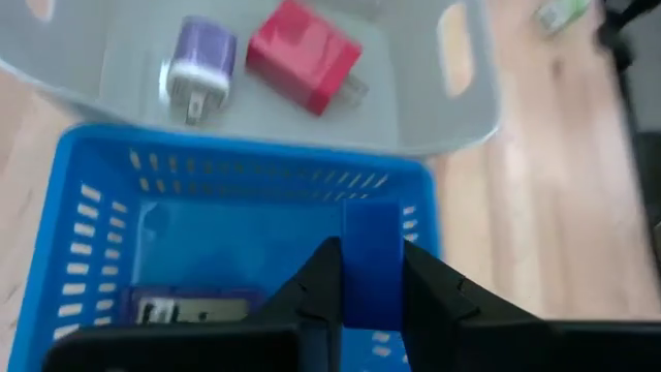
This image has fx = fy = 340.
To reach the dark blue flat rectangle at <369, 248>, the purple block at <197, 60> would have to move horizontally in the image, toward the right.
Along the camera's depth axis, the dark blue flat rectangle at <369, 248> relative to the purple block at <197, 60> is closer.
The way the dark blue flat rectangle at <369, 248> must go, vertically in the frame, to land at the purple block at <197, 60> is up.
